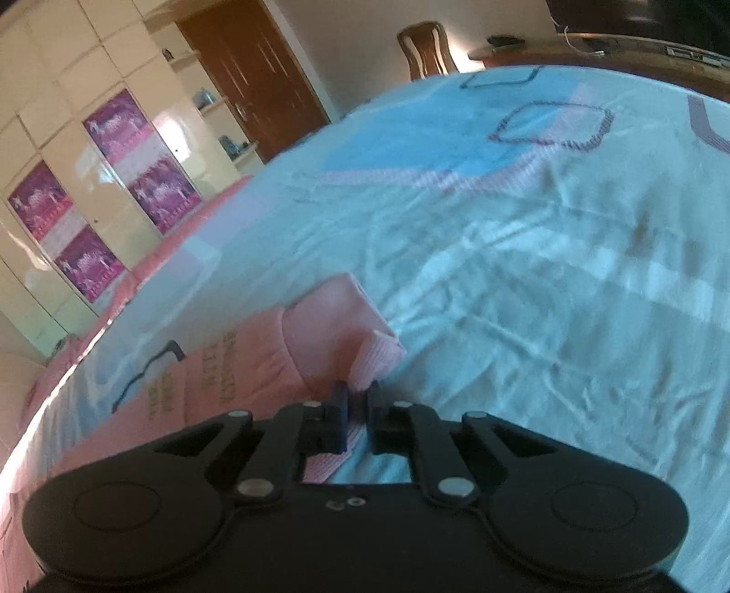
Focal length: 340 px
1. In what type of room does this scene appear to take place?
A bedroom
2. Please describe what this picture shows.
A black two-jawed gripper holds part of a pink garment over a bed covered with a blue patterned sheet, with cabinets, a door and a chair in the background.
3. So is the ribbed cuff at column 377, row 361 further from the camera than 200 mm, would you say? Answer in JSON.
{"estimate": false}
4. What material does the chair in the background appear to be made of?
Wood
